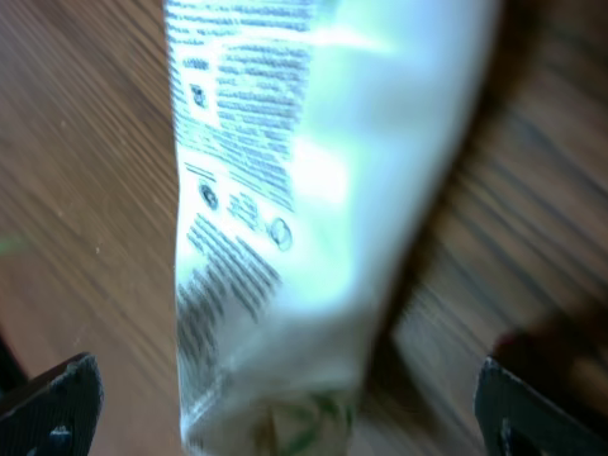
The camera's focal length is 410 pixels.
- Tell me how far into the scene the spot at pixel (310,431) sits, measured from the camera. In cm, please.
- about 11.5 cm
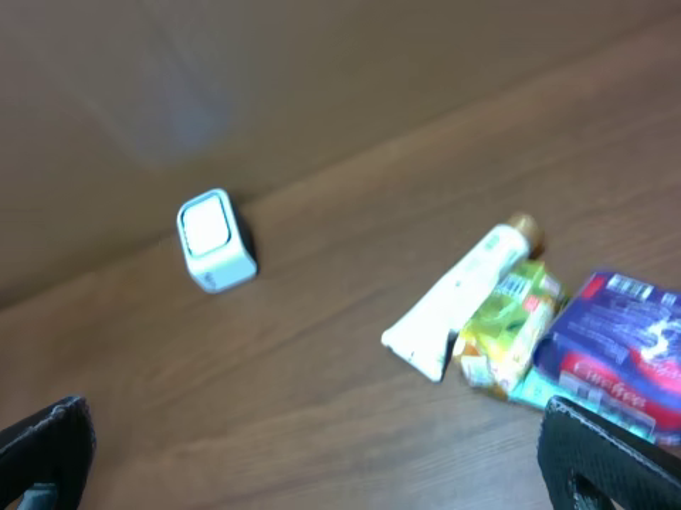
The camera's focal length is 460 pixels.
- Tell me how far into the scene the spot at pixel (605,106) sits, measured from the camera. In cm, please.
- about 61.8 cm
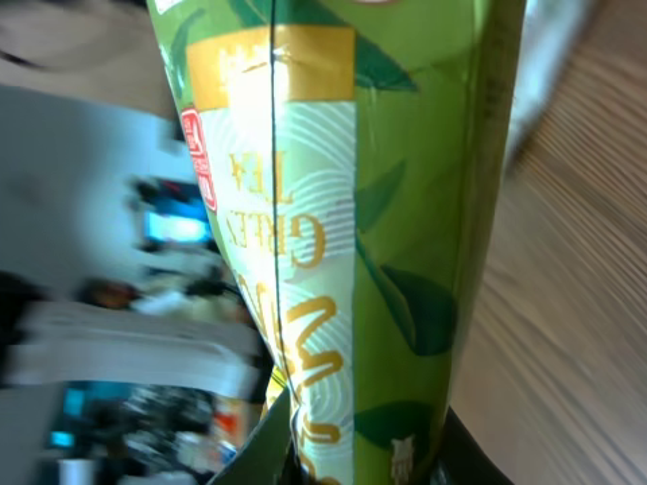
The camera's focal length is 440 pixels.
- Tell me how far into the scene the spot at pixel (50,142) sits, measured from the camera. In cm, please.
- about 280.4 cm
